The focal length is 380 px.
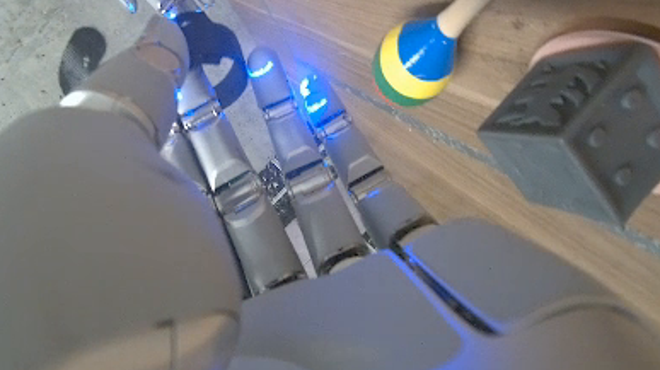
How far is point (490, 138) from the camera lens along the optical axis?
8.68 inches

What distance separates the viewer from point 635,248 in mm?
303

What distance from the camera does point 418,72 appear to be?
0.890 ft

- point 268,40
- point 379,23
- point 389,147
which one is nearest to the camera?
point 379,23

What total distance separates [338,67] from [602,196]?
37.8cm

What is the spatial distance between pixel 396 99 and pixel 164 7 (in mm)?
215

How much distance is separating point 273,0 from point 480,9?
0.390m

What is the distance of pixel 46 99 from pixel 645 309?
0.875m

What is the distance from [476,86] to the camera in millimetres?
312

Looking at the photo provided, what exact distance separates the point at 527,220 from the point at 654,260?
0.112m

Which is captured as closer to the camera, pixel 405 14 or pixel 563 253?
pixel 405 14

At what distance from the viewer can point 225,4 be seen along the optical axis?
75.7 cm

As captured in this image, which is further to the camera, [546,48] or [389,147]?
[389,147]

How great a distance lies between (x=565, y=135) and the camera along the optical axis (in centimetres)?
17.9

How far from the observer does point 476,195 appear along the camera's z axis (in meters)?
0.457

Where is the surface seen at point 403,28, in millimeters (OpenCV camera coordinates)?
(48, -100, 274)

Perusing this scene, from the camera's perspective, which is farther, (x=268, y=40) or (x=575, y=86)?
(x=268, y=40)

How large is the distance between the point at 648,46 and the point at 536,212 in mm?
213

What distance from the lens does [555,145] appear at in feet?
0.605

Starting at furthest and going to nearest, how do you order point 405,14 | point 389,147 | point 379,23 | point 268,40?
point 268,40 → point 389,147 → point 379,23 → point 405,14

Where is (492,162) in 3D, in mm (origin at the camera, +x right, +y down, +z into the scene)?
(145, -19, 378)

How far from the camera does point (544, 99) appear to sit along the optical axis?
0.202 meters

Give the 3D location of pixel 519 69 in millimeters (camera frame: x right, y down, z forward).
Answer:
(118, -68, 265)
